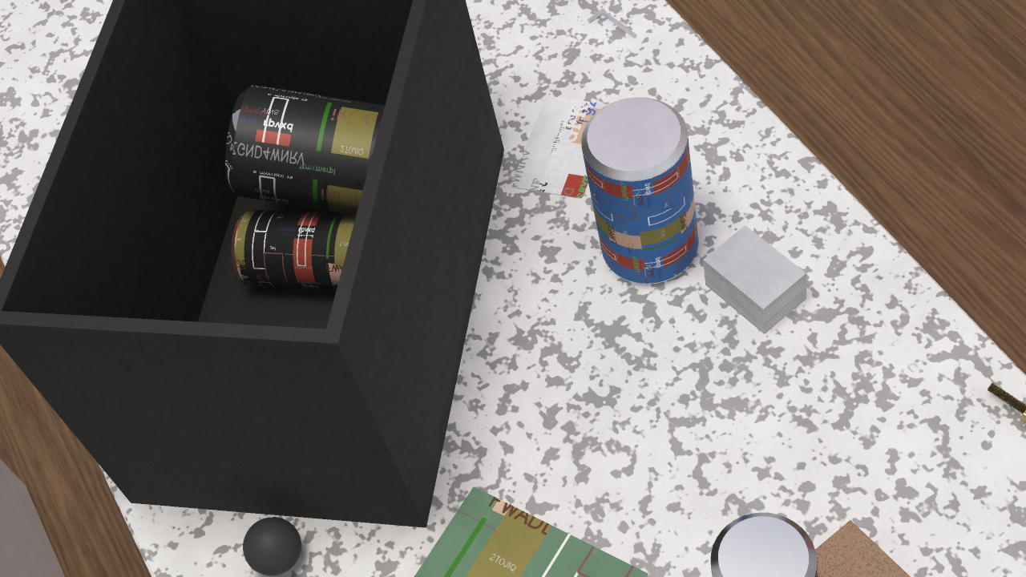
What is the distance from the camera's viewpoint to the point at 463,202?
101.3cm

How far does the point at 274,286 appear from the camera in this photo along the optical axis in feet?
3.470

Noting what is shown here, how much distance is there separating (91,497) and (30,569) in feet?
0.713

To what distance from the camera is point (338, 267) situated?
1.029 m

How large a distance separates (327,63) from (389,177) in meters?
0.232

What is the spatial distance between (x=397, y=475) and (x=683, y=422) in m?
0.191

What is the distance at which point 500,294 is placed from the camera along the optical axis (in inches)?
41.31

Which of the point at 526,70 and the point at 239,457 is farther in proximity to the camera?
the point at 526,70

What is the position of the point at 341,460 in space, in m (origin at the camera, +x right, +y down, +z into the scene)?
(-0.100, 0.100, 0.897)

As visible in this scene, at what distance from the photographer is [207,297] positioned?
42.66 inches

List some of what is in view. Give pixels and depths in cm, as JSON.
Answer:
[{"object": "hex key", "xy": [612, 20], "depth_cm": 116.9}, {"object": "jar", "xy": [300, 148], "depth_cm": 99.1}]

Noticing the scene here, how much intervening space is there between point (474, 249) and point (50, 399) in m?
0.301

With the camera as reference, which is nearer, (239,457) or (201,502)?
(239,457)

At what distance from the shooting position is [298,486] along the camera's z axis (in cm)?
93.9

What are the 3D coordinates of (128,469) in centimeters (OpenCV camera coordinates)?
(-23.9, 11.2, 95.8)

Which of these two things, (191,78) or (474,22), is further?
(474,22)

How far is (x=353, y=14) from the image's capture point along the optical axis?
3.314ft

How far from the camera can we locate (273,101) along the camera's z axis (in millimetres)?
1002
